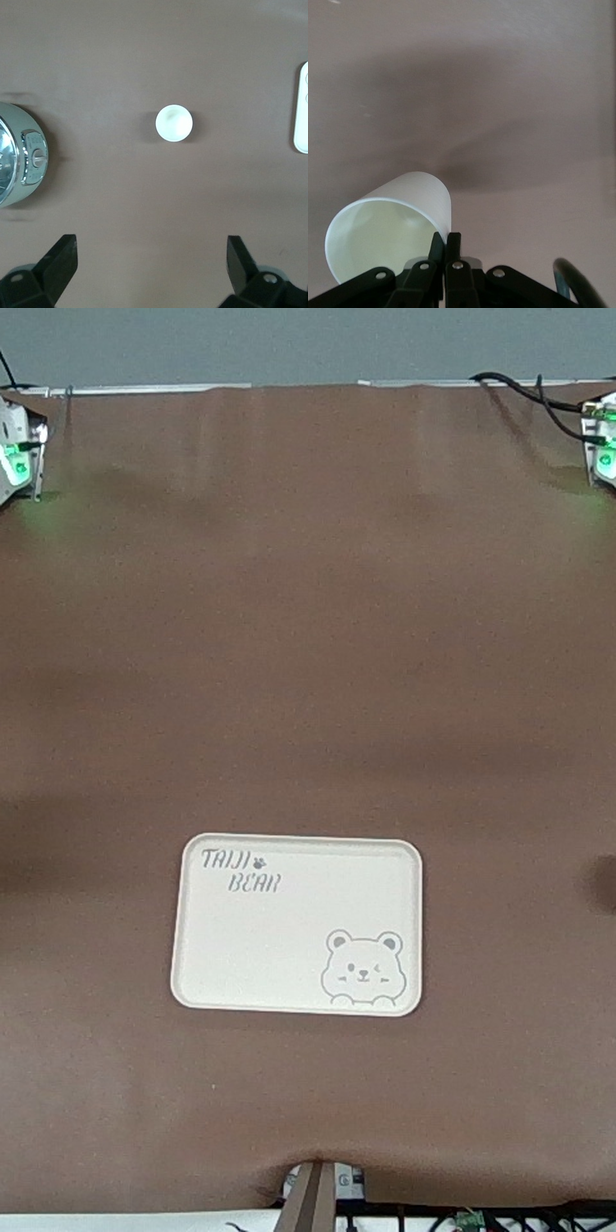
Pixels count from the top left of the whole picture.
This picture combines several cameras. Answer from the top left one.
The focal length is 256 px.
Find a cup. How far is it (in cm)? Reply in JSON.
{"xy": [173, 122], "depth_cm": 56.8}
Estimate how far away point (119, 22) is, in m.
0.604
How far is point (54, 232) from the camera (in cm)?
65.2
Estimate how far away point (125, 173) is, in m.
0.634
